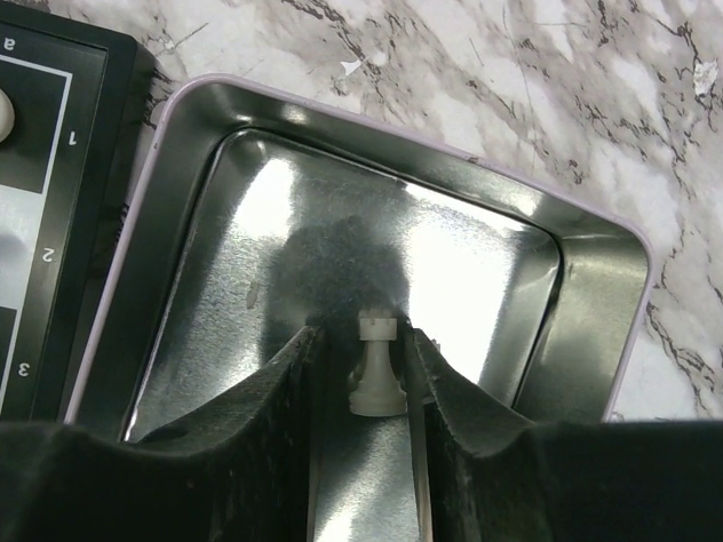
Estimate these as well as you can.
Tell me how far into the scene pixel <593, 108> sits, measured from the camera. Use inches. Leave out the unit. 6.3
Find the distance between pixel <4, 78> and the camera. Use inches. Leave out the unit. 5.2
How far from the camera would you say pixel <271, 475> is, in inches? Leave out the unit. 2.7
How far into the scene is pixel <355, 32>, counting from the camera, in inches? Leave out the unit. 6.0
